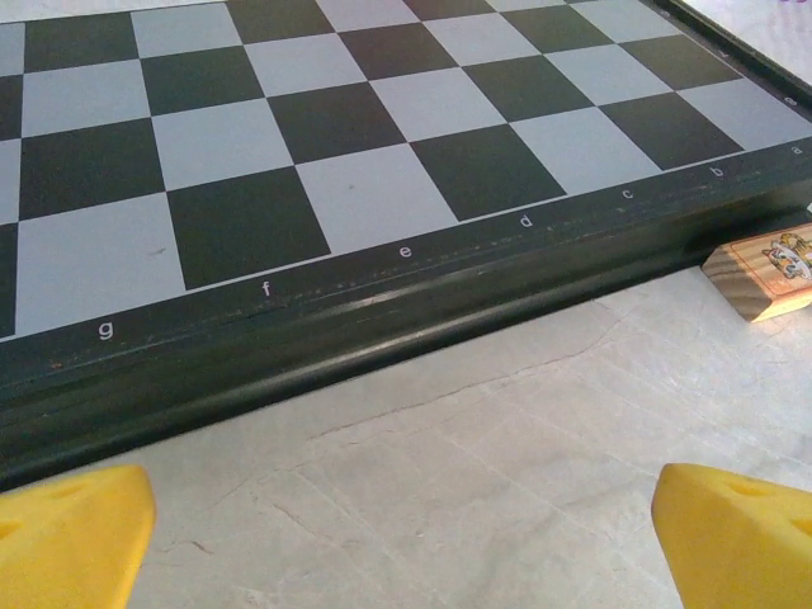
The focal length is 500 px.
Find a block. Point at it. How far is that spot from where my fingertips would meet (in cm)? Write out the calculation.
Where the fingertips would meet: pixel (403, 494), depth ≈ 9.3 cm
Block: pixel (768, 268), depth ≈ 18.3 cm
Forward = object depth − fingertip depth = 18.3 − 9.3 = 9.0 cm
Right of the fingertips ≈ 13.7 cm
Down from the fingertips ≈ -4.9 cm
Distance = √(forward² + right² + down²) = √(9.0² + 13.7² + (-4.9)²) = 17.1 cm
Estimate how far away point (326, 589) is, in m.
0.13
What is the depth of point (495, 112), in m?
0.18
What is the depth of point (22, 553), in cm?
6.3
